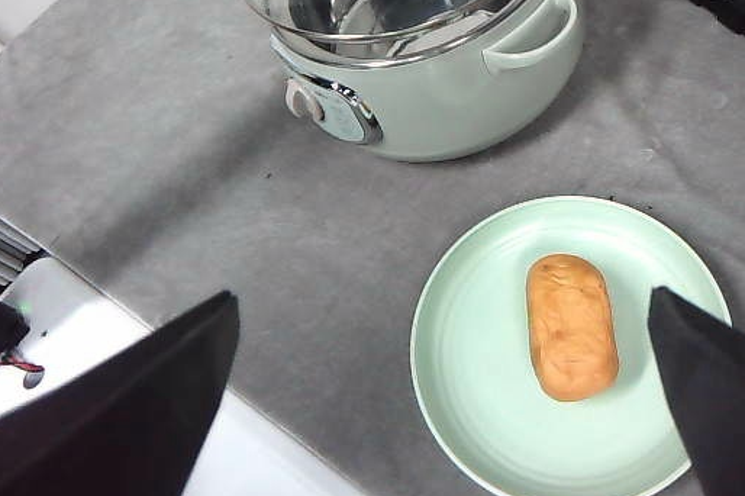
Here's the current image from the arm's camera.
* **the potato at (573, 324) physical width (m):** 0.050
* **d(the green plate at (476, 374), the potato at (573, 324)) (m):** 0.081
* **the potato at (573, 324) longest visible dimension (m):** 0.089
